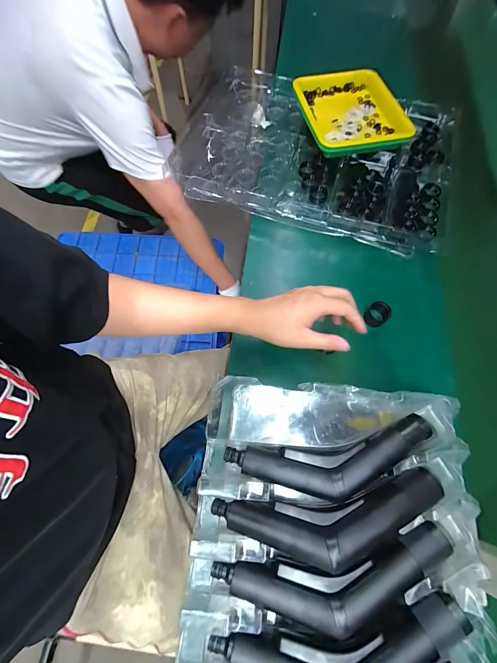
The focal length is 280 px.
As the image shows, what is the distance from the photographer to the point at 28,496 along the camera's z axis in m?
0.246

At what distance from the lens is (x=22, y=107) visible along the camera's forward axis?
61.1cm

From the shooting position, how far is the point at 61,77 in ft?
1.826

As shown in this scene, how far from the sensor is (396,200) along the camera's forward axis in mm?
524

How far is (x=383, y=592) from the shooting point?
0.254 meters

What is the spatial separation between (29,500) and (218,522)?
0.179 m

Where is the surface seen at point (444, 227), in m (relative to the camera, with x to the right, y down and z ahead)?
(0.332, -0.175, 0.478)

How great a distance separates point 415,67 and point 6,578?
138.2cm

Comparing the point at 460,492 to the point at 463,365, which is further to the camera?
the point at 463,365

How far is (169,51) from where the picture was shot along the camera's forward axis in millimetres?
639

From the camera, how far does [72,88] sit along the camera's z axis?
561 mm

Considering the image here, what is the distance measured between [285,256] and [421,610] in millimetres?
487

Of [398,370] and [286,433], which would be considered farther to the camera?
[398,370]

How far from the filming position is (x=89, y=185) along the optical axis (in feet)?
2.535

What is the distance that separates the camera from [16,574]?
23.1cm

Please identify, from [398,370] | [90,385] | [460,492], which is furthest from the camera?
[398,370]

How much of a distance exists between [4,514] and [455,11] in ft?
5.390

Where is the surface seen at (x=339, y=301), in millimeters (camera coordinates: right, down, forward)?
(110, -36, 340)

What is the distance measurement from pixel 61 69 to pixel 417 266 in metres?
0.766

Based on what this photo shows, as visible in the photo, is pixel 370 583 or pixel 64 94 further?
pixel 64 94

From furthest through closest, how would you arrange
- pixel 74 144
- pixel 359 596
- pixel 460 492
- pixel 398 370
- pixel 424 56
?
1. pixel 424 56
2. pixel 74 144
3. pixel 398 370
4. pixel 460 492
5. pixel 359 596

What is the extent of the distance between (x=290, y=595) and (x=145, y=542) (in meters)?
0.270

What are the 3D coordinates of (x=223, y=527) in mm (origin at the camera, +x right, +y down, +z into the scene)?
(-27, 210, 303)
